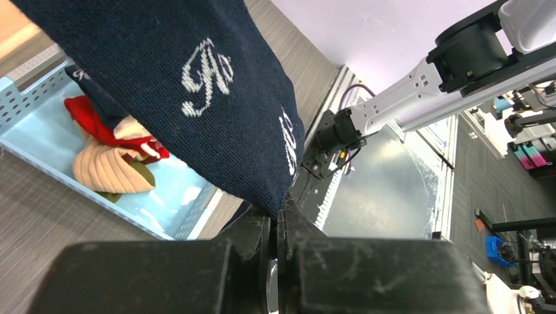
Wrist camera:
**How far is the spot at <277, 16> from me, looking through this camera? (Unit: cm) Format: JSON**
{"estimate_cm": 77.5}

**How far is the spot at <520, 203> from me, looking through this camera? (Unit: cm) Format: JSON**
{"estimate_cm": 352.4}

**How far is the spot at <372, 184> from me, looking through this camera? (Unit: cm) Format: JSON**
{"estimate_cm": 76.8}

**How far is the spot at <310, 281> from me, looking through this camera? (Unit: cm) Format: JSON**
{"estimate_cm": 3.2}

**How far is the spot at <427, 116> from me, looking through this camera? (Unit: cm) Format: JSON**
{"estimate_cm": 88.1}

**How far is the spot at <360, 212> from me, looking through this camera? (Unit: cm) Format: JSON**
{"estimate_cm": 70.8}

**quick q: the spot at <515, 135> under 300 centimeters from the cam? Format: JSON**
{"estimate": true}

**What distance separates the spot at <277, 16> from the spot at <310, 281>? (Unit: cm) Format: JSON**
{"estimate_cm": 84.7}

